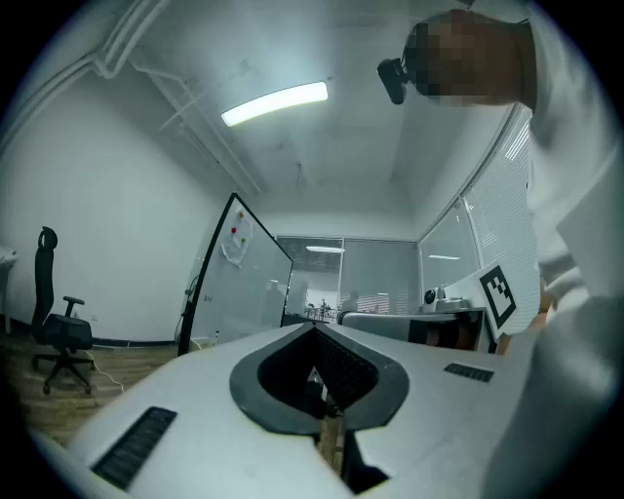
[INFO] distance the spot at (342,242) to the spot at (204,268) (m): 2.1
[INFO] distance the spot at (301,215) to the spot at (318,276) (m): 1.2
[INFO] distance the spot at (343,134) to the spot at (316,201) (m): 1.3
[INFO] nearer the camera, the spot at (316,201) or the spot at (342,242): spot at (342,242)
[INFO] estimated depth of the spot at (217,145) (m): 2.1
